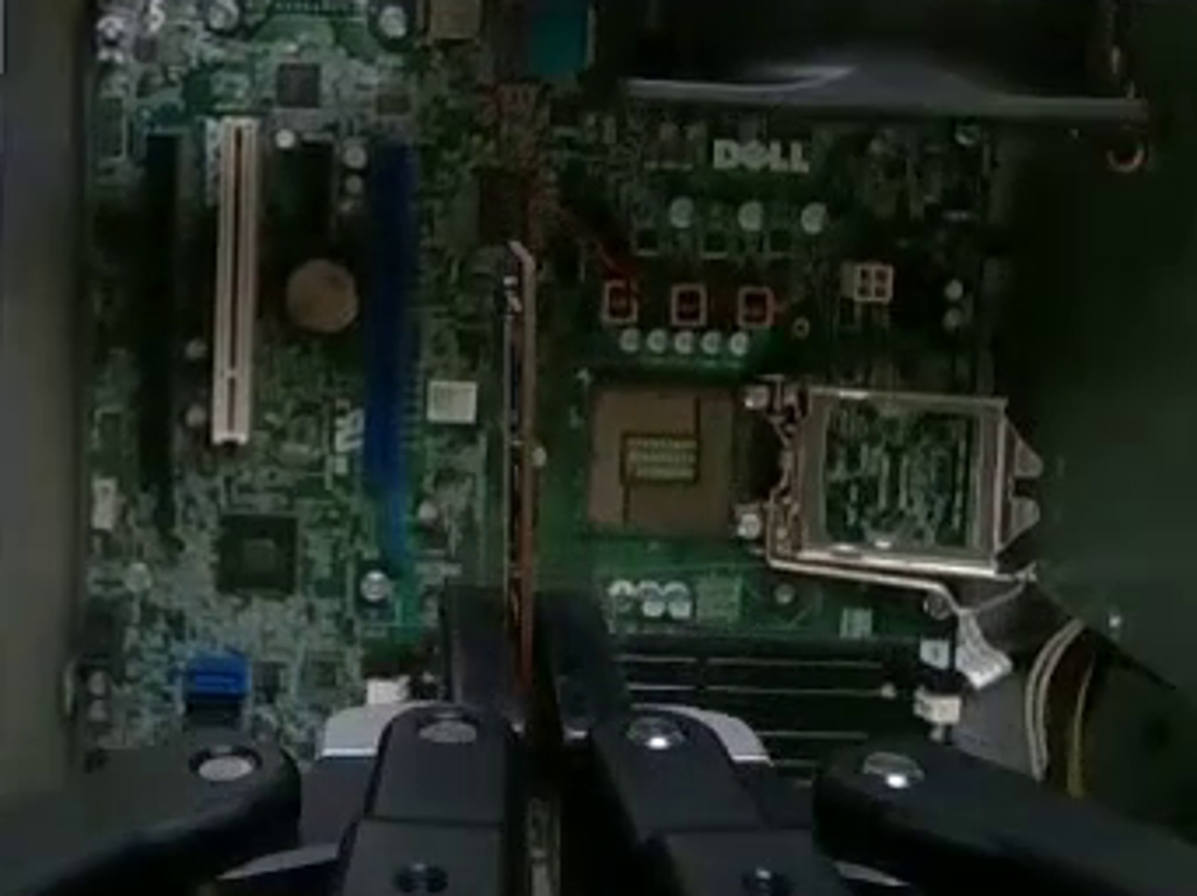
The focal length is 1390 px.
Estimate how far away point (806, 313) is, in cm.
37.9
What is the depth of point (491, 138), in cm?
37.5
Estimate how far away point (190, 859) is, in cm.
10.0
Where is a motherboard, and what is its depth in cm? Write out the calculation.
Position in the image: (463, 309)
Opposite edges: (92, 358), (988, 358)
Apparent size = 988 - 92 = 896 px
True size ≈ 24.6 cm
Depth = focal length × true size / apparent size = 1390 × 24.6 / 896 = 38.2 cm
